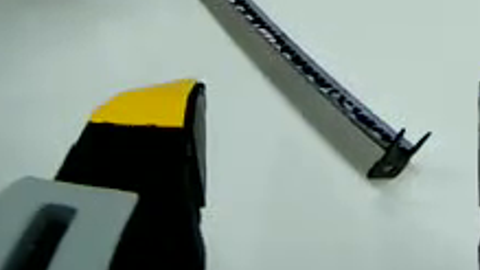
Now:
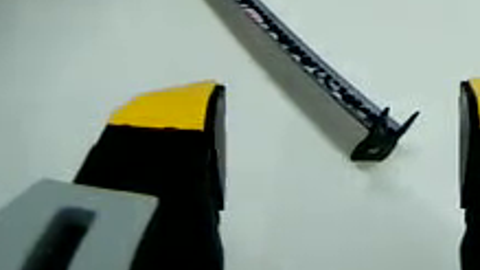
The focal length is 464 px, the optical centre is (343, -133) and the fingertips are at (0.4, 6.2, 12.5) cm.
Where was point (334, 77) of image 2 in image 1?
[348, 98]
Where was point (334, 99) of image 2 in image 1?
[348, 119]
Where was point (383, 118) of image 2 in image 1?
[397, 138]
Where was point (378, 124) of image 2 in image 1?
[393, 144]
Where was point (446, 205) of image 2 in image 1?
[458, 222]
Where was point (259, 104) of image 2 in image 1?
[272, 122]
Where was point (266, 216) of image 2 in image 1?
[281, 232]
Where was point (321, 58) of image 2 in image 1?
[334, 79]
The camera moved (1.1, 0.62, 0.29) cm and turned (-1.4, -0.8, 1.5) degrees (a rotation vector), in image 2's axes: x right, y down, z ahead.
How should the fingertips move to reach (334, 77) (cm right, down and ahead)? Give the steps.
In image 1: (348, 98)
Lens distortion: too large to triangulate
Depth ≈ 18.5 cm
Right of the camera ≈ -0.4 cm
Down from the camera ≈ 9.1 cm
Offset = (right, down, depth) - fingertips = (-0.4, 9.1, 18.5) - (0.4, 6.2, 12.5) = (-0.8, 2.9, 6.0) cm
If I closed now, would that point be between the fingertips? no
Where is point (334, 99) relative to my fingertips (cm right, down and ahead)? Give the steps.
In image 1: (348, 119)
Lens distortion: too large to triangulate
Depth ≈ 17.3 cm
Right of the camera ≈ -0.4 cm
Down from the camera ≈ 9.5 cm
Offset = (right, down, depth) - fingertips = (-0.4, 9.5, 17.3) - (0.4, 6.2, 12.5) = (-0.8, 3.3, 4.8) cm
If I closed now, would that point be between the fingertips? no
